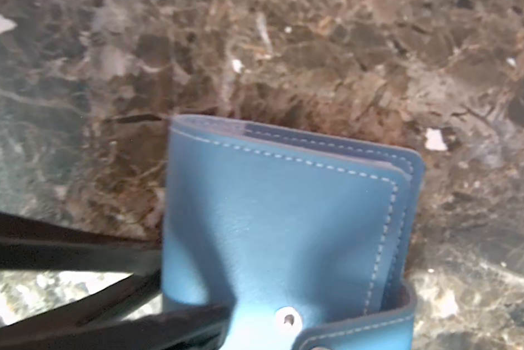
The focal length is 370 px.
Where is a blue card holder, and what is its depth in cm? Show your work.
Location: (289, 208)
Edges: (162, 284), (415, 301)
Apparent size = √((415 − 162)² + (301 − 284)²) = 254 px
Real size ≈ 8.1 cm
Depth = focal length × real size ÷ apparent size = 370 × 8.1 ÷ 254 = 11.8 cm
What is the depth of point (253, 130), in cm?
11.3
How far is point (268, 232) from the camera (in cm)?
11.2
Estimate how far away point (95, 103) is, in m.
0.131
